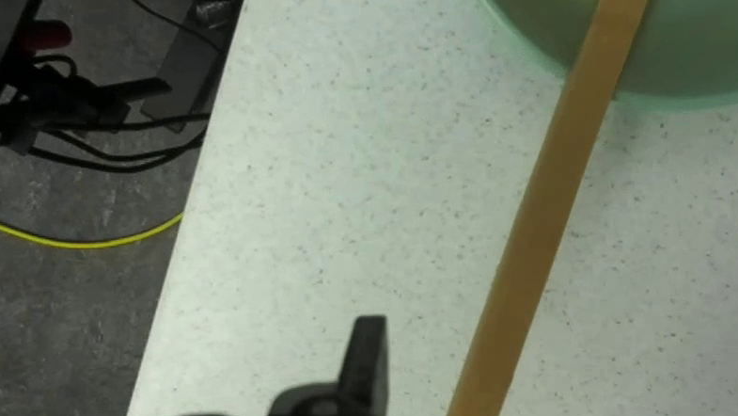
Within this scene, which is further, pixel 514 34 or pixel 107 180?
pixel 107 180

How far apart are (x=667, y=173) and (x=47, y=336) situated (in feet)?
4.608

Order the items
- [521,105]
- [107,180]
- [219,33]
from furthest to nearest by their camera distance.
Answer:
[107,180], [219,33], [521,105]

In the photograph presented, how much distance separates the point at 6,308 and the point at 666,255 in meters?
1.427

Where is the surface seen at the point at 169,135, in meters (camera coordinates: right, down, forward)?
(-0.344, -0.125, 1.256)

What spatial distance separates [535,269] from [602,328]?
0.148m

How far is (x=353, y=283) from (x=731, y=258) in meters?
0.186

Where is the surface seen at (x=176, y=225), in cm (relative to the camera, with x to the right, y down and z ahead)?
(-36.5, 3.5, 136.1)

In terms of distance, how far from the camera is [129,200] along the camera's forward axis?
4.489 ft

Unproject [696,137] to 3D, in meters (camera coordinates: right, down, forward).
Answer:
(0.151, -0.033, 0.307)

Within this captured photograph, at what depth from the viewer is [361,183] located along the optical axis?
1.070 ft

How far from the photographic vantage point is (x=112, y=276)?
1395mm

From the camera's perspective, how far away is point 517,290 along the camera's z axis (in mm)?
209

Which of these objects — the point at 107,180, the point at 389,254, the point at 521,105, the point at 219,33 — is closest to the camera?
the point at 521,105

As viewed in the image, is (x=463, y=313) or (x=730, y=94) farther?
(x=463, y=313)

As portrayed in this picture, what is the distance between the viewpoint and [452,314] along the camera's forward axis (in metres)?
0.340

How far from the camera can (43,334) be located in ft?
4.744

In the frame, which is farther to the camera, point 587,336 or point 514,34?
point 587,336

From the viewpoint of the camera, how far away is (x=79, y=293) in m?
1.414

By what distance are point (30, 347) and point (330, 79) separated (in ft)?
4.478

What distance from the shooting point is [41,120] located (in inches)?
16.42

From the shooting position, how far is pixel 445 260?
1.091 ft

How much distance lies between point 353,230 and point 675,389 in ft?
0.613
